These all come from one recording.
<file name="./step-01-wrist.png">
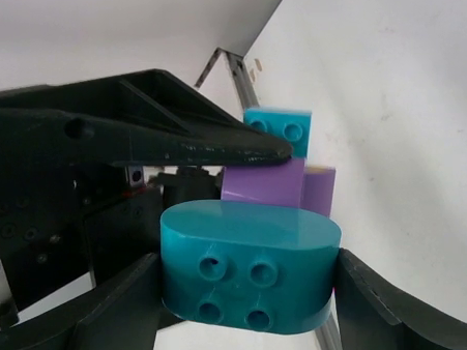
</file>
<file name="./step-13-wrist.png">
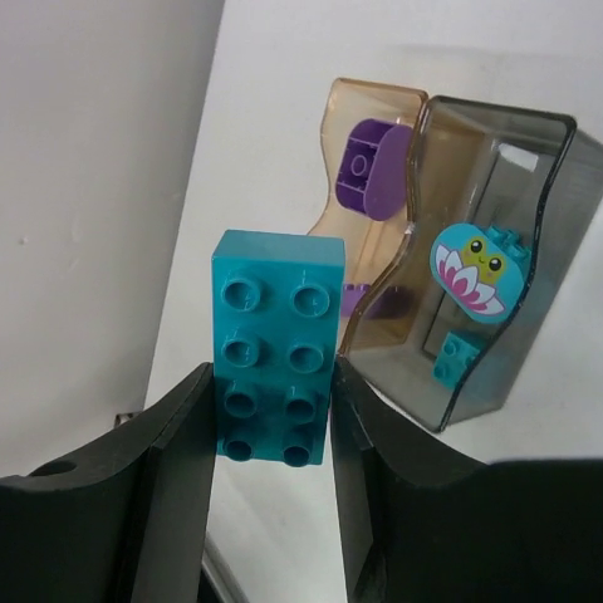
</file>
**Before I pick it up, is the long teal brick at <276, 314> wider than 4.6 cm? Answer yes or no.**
no

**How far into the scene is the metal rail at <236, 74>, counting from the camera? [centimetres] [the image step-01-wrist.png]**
67.2 cm, roughly.

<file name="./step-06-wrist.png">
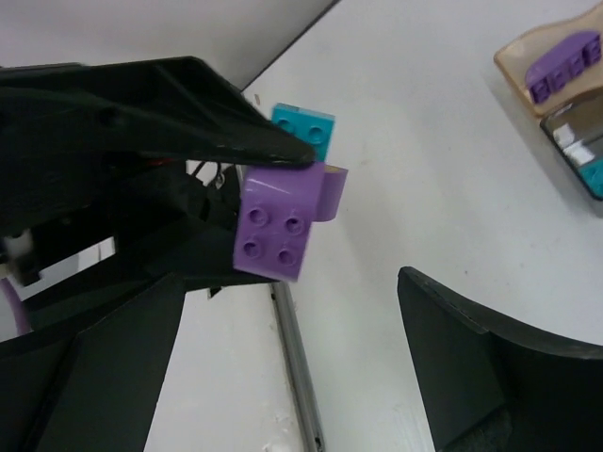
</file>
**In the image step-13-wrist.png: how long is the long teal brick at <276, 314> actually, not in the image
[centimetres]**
6.3 cm end to end.

